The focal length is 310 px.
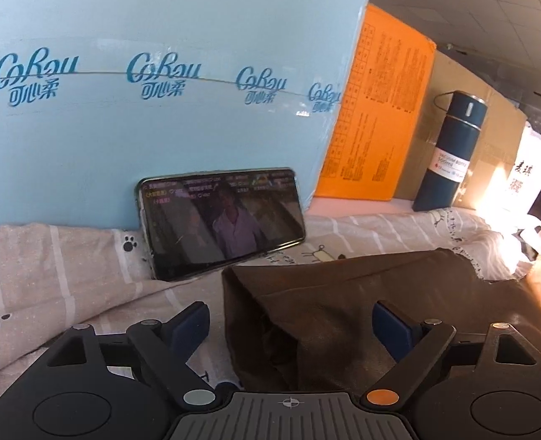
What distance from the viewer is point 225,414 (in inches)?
2.15

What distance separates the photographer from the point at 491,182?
623 millimetres

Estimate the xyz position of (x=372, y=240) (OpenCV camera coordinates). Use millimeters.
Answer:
(114, 23, 340)

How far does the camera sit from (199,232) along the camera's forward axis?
23.3 centimetres

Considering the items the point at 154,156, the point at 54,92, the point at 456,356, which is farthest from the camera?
the point at 154,156

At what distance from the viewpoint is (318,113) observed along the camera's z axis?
310 mm

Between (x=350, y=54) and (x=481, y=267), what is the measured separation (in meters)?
0.29

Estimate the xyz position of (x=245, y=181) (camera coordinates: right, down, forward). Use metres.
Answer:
(-0.022, -0.033, 0.270)

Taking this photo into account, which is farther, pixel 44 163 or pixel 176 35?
pixel 176 35

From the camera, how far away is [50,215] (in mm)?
167

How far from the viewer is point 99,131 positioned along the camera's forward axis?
17.3cm

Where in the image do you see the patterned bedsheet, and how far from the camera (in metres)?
[40,277], 0.152 metres

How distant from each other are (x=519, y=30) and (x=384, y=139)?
4.24 metres

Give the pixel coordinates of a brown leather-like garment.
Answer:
(416, 285)

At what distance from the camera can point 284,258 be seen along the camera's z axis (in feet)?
0.89

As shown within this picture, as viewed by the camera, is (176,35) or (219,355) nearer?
(219,355)

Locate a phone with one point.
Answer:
(220, 222)

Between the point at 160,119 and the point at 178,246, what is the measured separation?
90 mm

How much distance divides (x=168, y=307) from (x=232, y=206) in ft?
0.34

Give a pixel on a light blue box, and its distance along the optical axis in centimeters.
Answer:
(145, 67), 17.5 centimeters

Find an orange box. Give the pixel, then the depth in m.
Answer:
[379, 117], 0.427 m

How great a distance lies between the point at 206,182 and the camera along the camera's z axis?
24.2 cm
